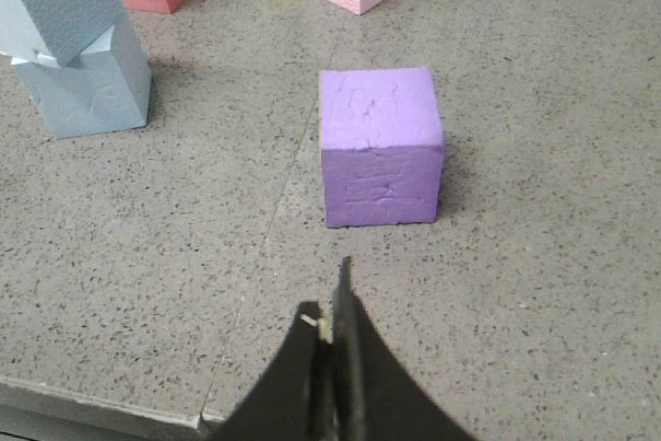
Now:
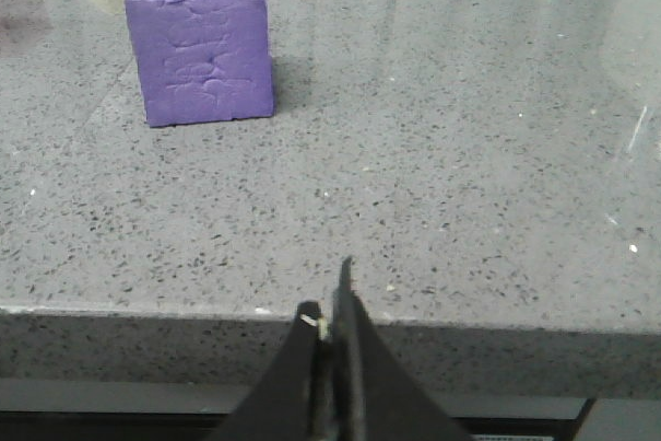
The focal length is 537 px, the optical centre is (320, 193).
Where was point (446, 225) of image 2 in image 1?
[596, 389]
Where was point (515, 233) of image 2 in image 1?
[660, 408]
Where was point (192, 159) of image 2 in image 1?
[365, 272]
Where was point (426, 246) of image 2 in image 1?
[575, 413]
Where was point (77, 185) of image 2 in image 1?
[275, 294]
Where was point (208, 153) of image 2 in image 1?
[378, 266]
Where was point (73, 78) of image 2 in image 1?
[258, 154]
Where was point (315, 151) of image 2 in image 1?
[473, 274]
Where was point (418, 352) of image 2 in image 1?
out of view
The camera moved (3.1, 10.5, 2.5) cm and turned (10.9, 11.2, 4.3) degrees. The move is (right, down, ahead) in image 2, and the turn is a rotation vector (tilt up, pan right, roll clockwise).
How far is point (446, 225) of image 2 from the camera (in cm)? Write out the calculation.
In image 1: (596, 389)
Lens distortion: small
With the camera's turn undone = (596, 389) rotated by (-10.9, -11.2, -4.3) degrees = (508, 474)
Disparity in y = 474 − 225 = 249 px
Pixels from centre = 474 − 193 = 281 px
Depth = (focal length × move down − pixels from centre × move ahead) / disparity = (537 × 10.5 − 281 × 2.5) / 249 = (5638.5 − 702.5) / 249 = 4936 / 249 = 19.8 cm
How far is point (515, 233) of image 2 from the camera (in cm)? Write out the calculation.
In image 1: (660, 408)
Lens distortion: small
With the camera's turn undone = (660, 408) rotated by (-10.9, -11.2, -4.3) degrees = (568, 484)
Disparity in y = 484 − 233 = 251 px
Pixels from centre = 484 − 193 = 291 px
Depth = (focal length × move down − pixels from centre × move ahead) / disparity = (537 × 10.5 − 291 × 2.5) / 251 = (5638.5 − 727.5) / 251 = 4911 / 251 = 19.6 cm
